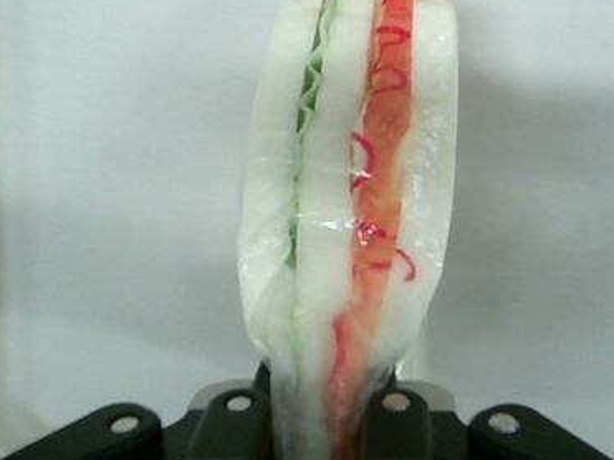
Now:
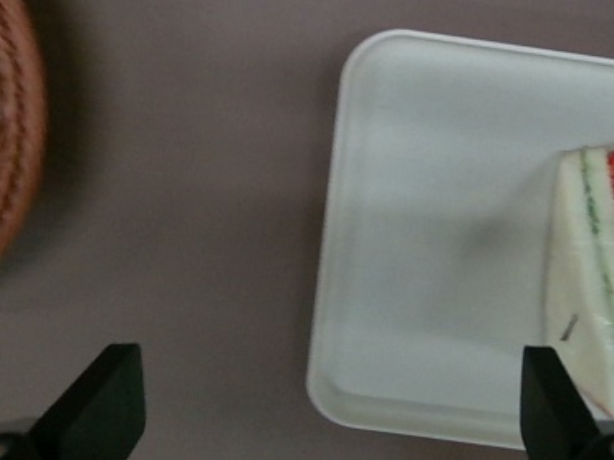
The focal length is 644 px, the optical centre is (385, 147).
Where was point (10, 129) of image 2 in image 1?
out of view
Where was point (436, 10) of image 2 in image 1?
out of view
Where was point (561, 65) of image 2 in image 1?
out of view
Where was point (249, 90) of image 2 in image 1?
out of view
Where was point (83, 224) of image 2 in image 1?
out of view
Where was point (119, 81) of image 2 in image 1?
out of view
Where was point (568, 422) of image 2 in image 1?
on the gripper
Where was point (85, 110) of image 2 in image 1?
out of view
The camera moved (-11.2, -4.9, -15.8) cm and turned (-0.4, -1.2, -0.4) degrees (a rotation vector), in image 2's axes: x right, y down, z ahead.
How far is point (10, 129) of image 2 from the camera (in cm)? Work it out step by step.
Same point in image 1: out of view, so can't triangulate
Depth by eye: about 32.9 cm
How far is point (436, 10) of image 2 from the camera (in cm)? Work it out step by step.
Same point in image 1: out of view, so can't triangulate
Depth by eye: about 36.2 cm
